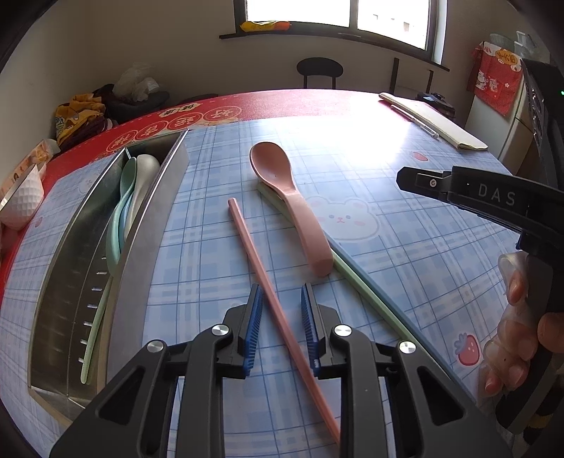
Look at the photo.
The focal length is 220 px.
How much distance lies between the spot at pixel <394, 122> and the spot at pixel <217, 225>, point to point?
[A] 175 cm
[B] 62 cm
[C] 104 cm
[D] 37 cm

D

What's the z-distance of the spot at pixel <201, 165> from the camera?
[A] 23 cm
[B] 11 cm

A

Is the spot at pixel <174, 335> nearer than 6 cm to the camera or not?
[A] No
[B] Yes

A

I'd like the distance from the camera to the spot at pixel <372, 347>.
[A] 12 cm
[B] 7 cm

B

